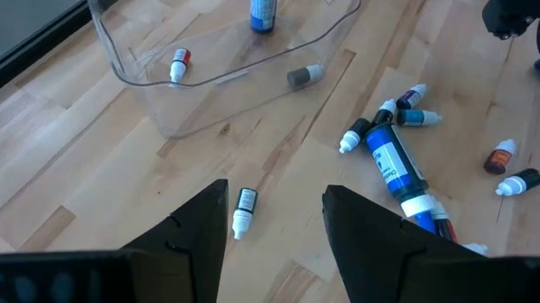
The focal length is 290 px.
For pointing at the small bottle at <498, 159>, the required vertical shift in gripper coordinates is down.
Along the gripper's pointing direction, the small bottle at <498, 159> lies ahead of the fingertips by 18.9 cm.
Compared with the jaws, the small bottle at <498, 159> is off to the right.
